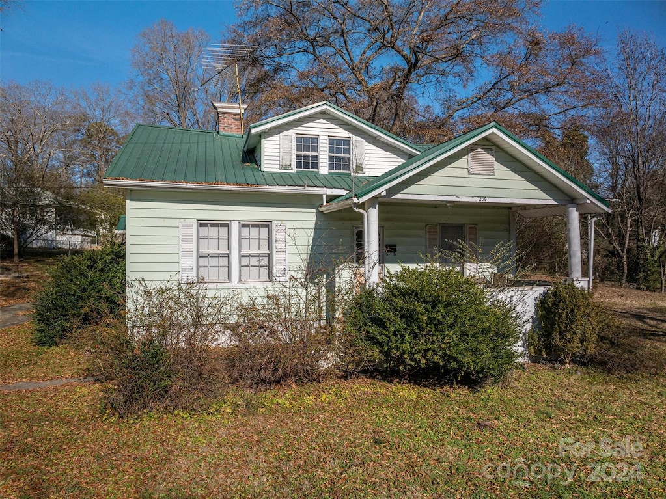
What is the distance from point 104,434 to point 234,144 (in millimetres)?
8900

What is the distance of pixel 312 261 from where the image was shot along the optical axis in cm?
972

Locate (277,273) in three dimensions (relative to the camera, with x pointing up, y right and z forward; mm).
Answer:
(-556, -1291, 10118)

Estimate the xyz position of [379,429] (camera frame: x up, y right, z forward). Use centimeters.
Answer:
(-224, 58, 546)

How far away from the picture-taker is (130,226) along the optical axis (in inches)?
360

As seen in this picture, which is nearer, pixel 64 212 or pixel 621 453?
pixel 621 453

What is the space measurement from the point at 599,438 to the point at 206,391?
4935 mm

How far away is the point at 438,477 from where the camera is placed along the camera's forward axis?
14.3 ft

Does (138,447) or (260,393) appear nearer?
(138,447)

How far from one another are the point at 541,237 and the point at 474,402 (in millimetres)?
14001

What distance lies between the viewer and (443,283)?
7.09 meters

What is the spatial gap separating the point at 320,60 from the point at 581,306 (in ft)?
61.4

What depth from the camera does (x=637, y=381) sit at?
7546 millimetres

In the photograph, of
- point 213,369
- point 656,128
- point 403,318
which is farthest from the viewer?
point 656,128

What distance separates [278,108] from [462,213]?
13.7 m

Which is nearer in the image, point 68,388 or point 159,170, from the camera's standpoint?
point 68,388

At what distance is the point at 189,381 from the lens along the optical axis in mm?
5751

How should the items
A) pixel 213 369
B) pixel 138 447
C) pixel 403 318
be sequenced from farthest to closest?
pixel 403 318, pixel 213 369, pixel 138 447

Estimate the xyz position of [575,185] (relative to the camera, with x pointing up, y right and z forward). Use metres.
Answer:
(1.38, 5.19, 9.39)

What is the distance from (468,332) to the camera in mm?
6787

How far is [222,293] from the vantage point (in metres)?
9.67

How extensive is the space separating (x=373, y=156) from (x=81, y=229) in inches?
977

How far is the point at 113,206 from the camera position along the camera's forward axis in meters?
23.3
